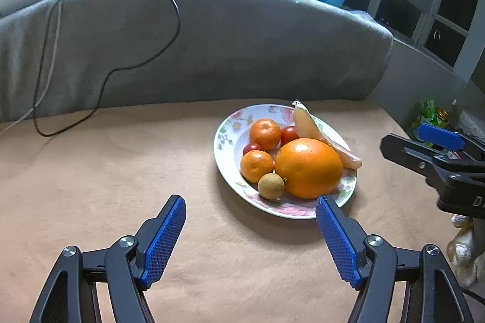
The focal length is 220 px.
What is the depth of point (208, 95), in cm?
34.4
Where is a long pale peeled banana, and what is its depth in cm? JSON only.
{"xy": [304, 125], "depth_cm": 23.5}
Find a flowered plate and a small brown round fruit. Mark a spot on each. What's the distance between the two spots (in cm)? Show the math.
Flowered plate: at (232, 134), depth ~ 27.2 cm
Small brown round fruit: at (271, 185), depth ~ 20.1 cm
Gap in the image plane ~ 6.6 cm
Depth gap = 27.2 - 20.1 = 7.1 cm
Straight-line distance = sqrt(gap in the image plane**2 + depth gap**2) = sqrt(6.6**2 + 7.1**2) = 9.7 cm
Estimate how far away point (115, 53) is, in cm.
23.9
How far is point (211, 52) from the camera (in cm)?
29.2
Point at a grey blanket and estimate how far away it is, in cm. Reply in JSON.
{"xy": [244, 42], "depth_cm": 29.5}
